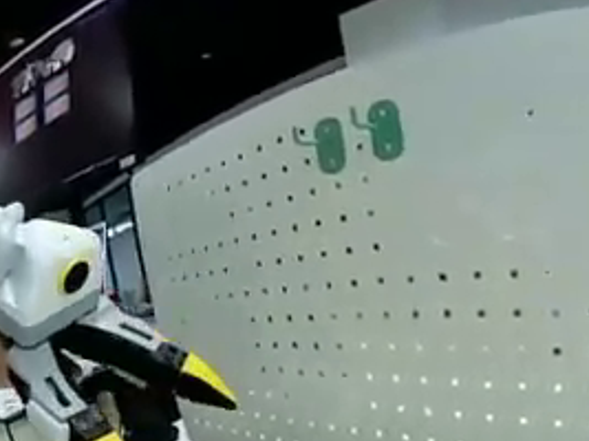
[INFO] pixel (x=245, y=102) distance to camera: 435 centimeters.
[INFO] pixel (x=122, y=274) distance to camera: 517 centimeters.
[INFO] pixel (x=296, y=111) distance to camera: 39 centimeters.
